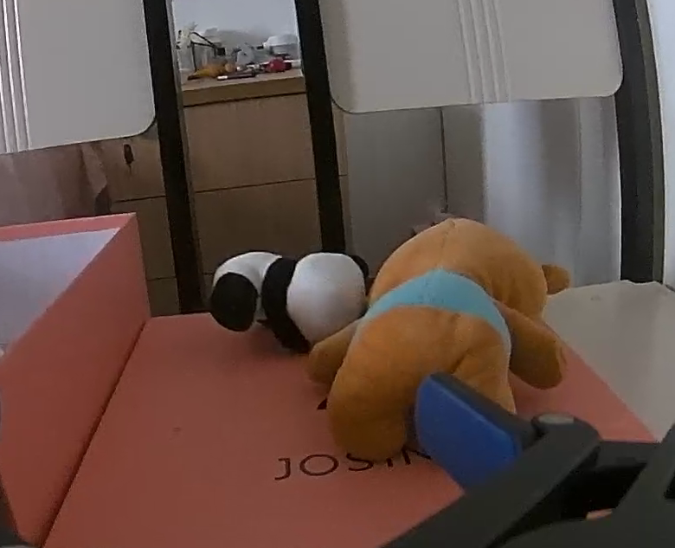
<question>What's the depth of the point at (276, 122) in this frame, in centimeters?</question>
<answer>~102.0 cm</answer>
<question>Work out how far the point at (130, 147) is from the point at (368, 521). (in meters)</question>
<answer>~0.839 m</answer>
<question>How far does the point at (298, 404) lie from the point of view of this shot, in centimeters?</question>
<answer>~37.2 cm</answer>
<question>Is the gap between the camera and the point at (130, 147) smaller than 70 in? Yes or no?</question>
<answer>yes</answer>
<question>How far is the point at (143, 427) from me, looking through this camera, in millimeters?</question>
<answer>~352 mm</answer>
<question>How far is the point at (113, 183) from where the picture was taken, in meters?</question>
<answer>~0.996 m</answer>
